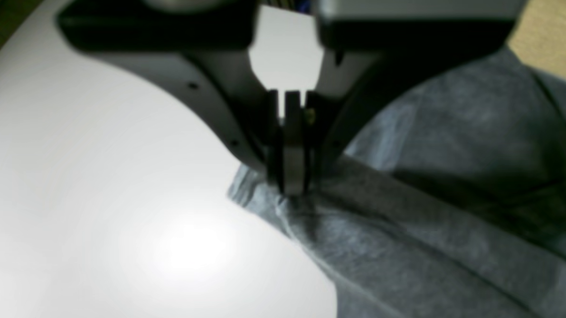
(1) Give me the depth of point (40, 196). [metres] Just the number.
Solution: 0.294
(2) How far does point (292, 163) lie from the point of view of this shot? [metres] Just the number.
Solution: 0.096
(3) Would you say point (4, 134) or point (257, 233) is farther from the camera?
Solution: point (4, 134)
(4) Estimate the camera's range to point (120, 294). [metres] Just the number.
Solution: 0.212
